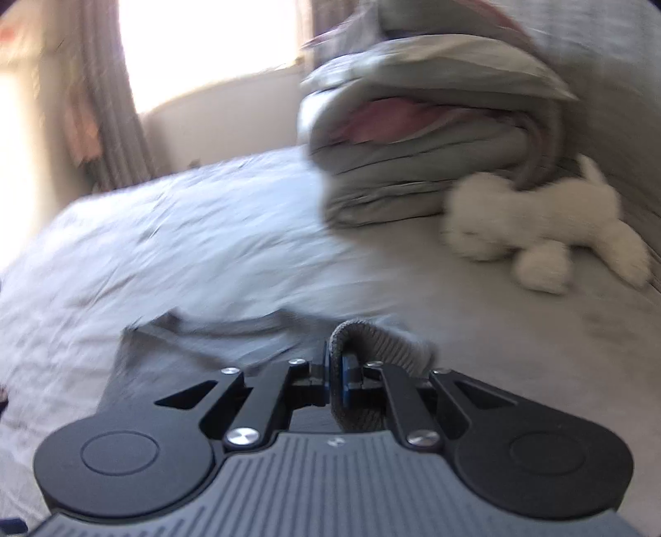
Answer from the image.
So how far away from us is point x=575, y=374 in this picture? 21.0 cm.
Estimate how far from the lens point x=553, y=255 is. 31.0 cm.
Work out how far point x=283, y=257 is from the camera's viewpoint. 46.9 cm.
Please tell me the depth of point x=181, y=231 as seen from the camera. 64.5 cm.
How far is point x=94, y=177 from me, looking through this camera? 186.5 cm.
